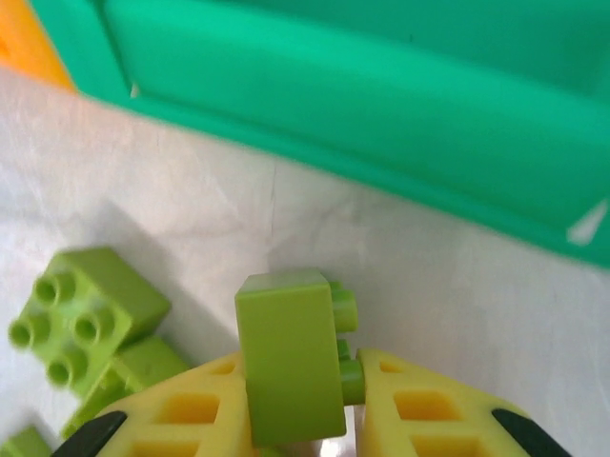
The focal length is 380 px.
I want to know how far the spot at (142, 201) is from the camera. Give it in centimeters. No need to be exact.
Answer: 12 cm.
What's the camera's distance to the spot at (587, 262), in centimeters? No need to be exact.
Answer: 7 cm.
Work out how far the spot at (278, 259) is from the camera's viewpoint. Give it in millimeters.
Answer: 110 mm.
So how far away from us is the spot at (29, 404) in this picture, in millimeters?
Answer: 137 mm.
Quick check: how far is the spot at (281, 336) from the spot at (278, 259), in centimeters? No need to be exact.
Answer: 4 cm.
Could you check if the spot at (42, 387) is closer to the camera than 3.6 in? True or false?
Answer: False.
